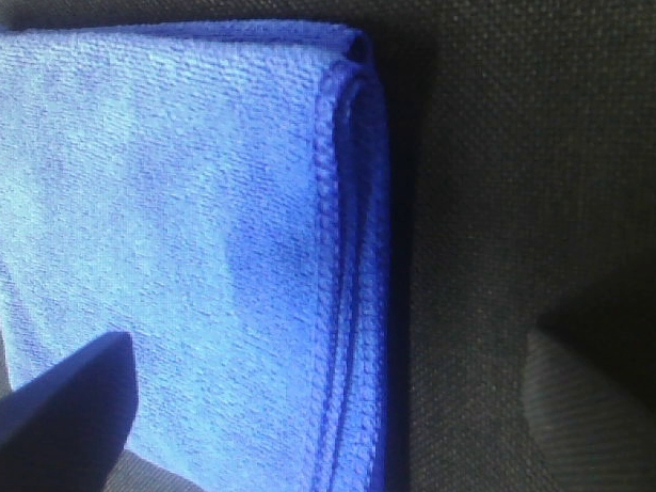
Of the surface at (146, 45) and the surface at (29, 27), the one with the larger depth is the surface at (29, 27).
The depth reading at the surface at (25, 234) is 18.8 cm.
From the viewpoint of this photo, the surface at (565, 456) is 9.8 cm away.
